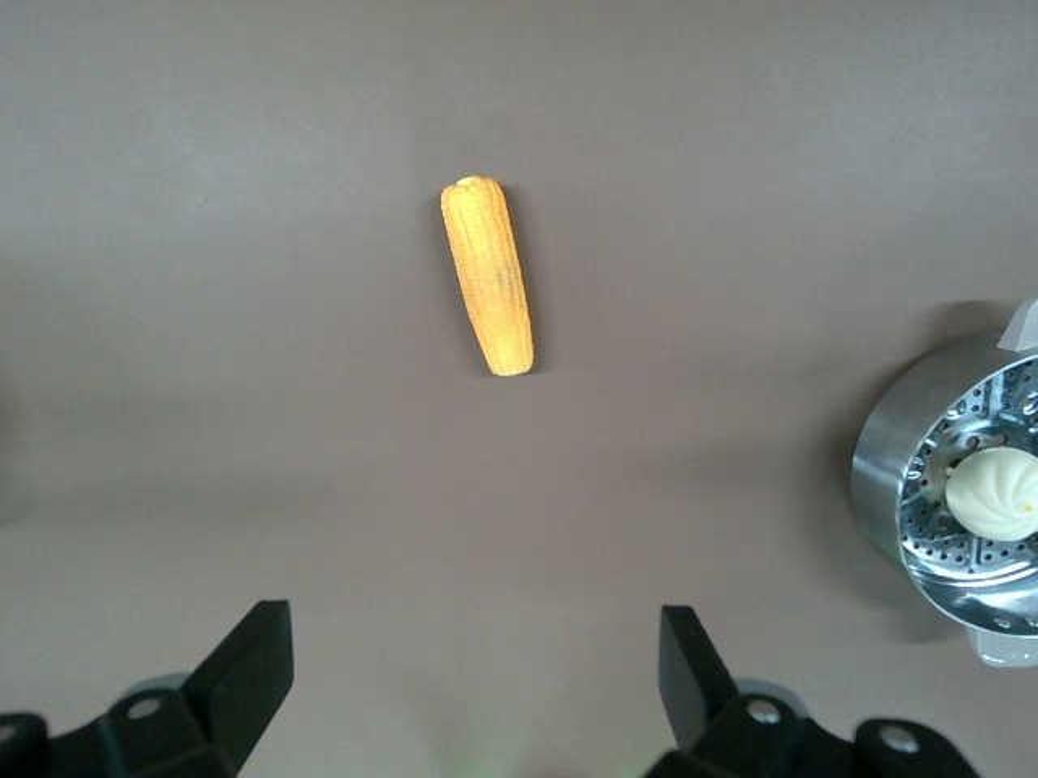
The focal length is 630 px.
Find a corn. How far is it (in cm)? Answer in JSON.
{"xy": [474, 206], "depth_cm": 46.5}
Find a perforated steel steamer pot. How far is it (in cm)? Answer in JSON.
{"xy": [931, 422], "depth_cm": 45.8}
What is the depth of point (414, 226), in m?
0.51
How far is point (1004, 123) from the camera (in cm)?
47.7
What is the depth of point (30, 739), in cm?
9.7
